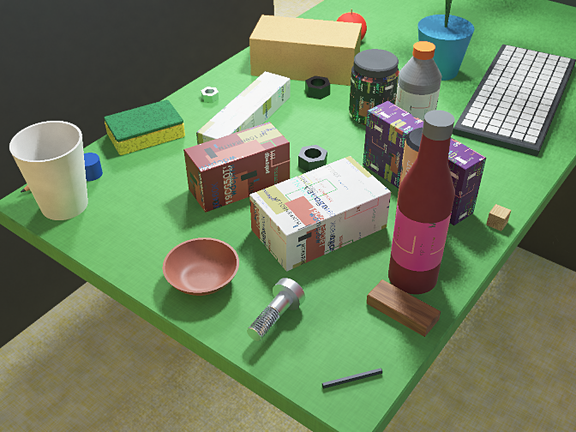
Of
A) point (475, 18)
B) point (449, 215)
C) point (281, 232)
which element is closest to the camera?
point (449, 215)

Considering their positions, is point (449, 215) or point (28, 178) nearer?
point (449, 215)

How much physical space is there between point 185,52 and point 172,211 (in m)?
0.857

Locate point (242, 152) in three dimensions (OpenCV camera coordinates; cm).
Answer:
(-6.2, -8.6, 92.1)

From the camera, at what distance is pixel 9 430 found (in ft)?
4.667

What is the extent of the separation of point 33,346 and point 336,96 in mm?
947

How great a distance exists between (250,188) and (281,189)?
8.7 cm

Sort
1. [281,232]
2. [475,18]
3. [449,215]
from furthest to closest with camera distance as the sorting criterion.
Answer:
[475,18] → [281,232] → [449,215]

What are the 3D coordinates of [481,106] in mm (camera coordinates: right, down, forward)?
(308, -174, 1099)

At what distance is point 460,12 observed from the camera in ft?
4.557

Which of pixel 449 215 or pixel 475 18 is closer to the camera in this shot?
pixel 449 215

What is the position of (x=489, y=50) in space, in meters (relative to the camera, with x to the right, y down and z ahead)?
(0.372, -0.306, 1.272)

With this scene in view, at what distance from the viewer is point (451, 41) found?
112.8 cm

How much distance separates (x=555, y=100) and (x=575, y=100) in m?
0.050

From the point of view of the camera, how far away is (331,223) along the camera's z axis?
844 mm

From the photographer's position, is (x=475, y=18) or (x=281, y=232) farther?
(x=475, y=18)

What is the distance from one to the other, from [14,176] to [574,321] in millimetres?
1312

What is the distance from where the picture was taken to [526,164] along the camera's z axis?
1014mm

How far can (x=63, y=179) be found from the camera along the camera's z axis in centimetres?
87.6

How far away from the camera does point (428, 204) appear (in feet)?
2.402

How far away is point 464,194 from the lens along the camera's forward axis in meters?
0.884

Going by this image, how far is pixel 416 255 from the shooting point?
783mm

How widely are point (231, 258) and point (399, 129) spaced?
284 mm
